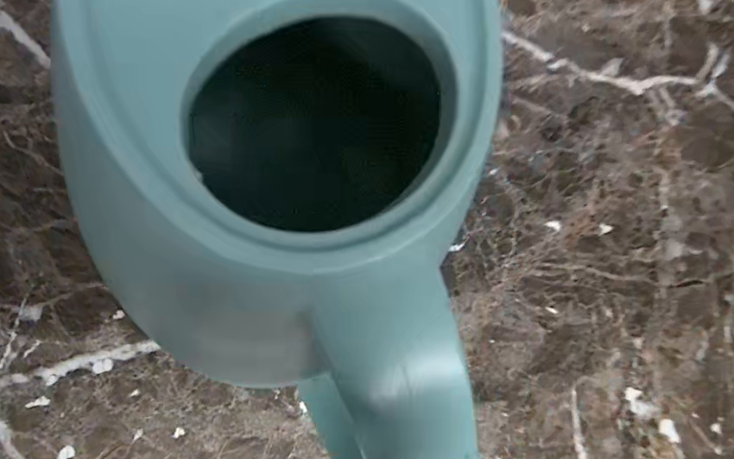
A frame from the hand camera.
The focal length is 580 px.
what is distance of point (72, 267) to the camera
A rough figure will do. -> about 24 centimetres
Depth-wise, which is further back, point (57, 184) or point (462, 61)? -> point (57, 184)
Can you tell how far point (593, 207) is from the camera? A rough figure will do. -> about 31 centimetres
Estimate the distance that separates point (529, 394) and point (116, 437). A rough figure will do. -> about 19 centimetres
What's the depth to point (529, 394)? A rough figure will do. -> about 28 centimetres
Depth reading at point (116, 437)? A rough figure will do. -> about 24 centimetres
